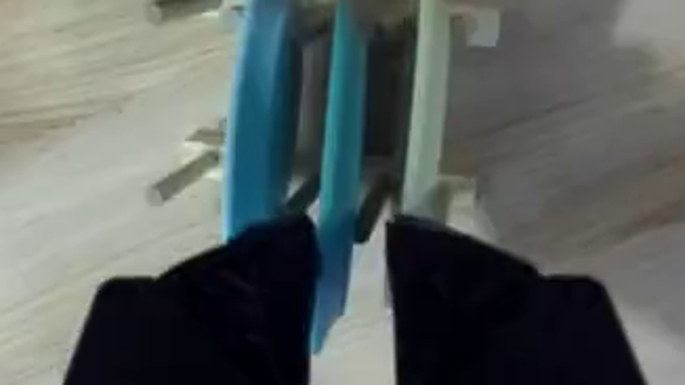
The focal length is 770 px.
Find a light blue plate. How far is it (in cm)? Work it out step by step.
Location: (263, 108)
Opposite edges: (231, 95), (296, 101)
Size in pixels = sqrt((296 - 231)**2 + (101 - 95)**2) = 65 px
Real size ~ 1.9 cm
Depth = focal length * real size / size in pixels = 770 * 1.9 / 65 = 22.5 cm
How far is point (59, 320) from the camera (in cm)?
38.7
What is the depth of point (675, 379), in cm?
32.7
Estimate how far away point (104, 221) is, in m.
0.37
